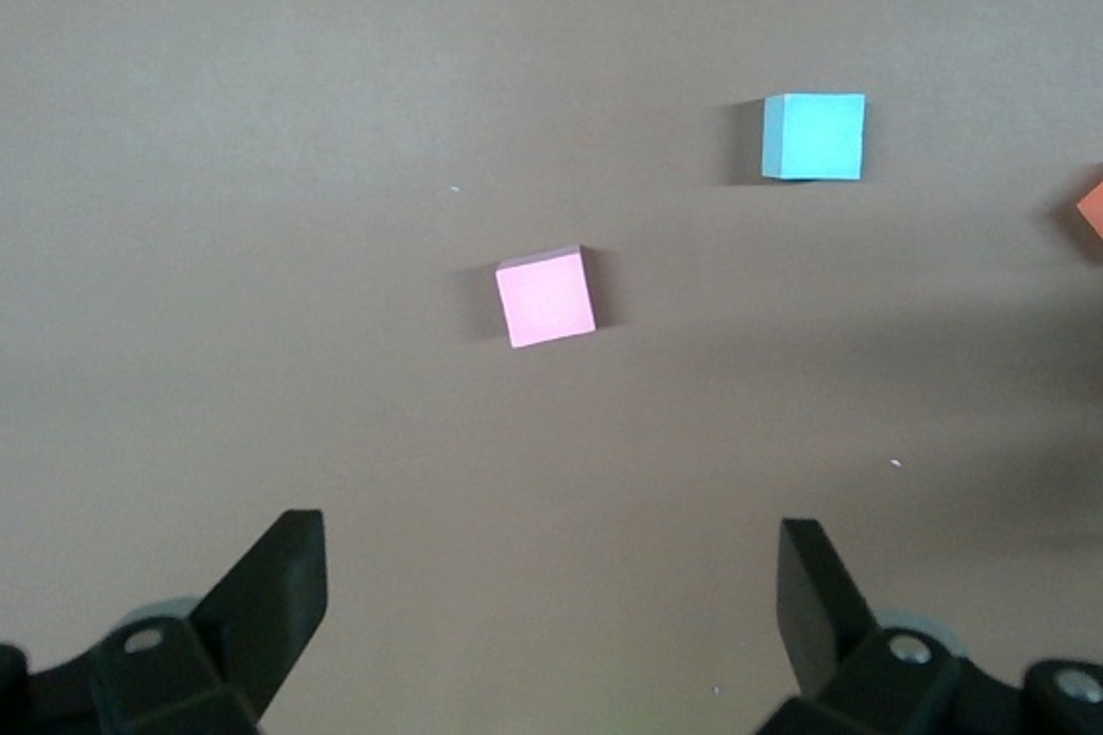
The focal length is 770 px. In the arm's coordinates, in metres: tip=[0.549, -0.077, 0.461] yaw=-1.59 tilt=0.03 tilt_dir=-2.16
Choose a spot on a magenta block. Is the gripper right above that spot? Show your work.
Magenta block: pixel (544, 291)
Spot straight below the gripper: (573, 292)
Offset right in the image ~ -0.021 m
Offset up in the image ~ 0.001 m
Image right, in the arm's axes = (cos(yaw), sin(yaw)) = (cos(-1.59), sin(-1.59)) = (-0.019, -1.000)
Image up, in the arm's axes = (-sin(yaw), cos(yaw)) = (1.000, -0.019)
Move = offset right * image right + offset up * image up = -0.021 * (-0.019, -1.000) + 0.001 * (1.000, -0.019) = (0.001, 0.021) m
New position = tip + move = (0.549, -0.077) + (0.001, 0.021) = (0.550, -0.056) m
Length of the move = sqrt(0.001**2 + 0.021**2) = 0.021 m
Lined up (within 0.02 m)? 0.021 >= 0.02, so no
